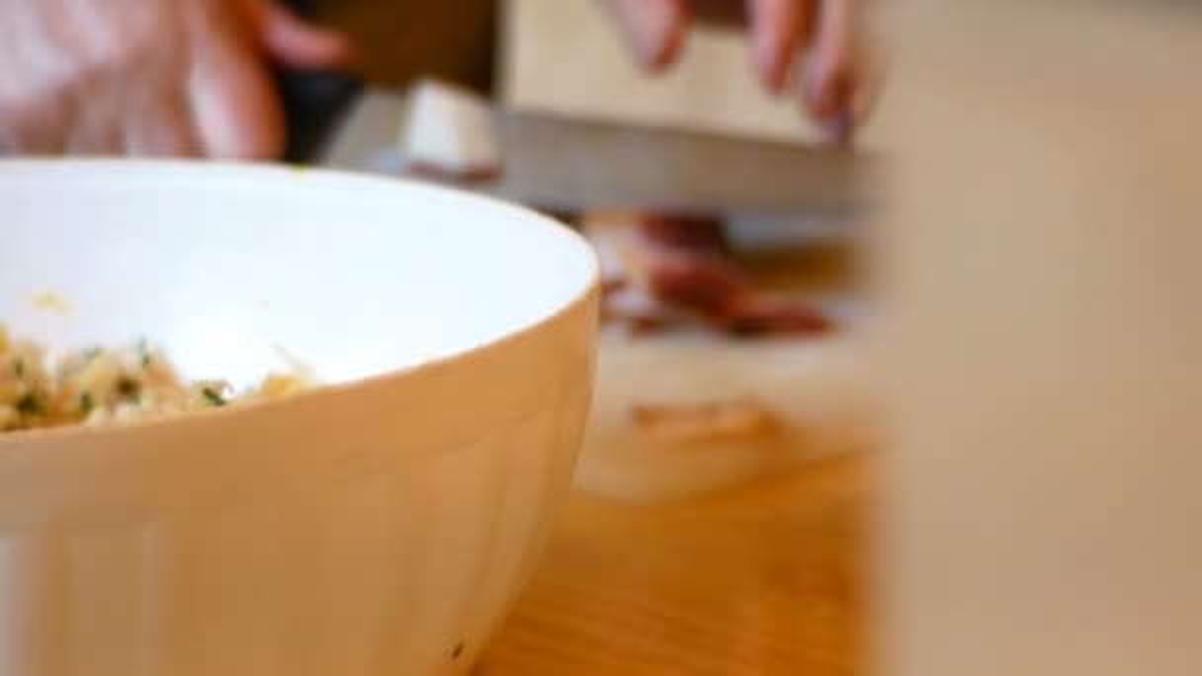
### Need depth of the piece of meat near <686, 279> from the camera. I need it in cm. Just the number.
64.7

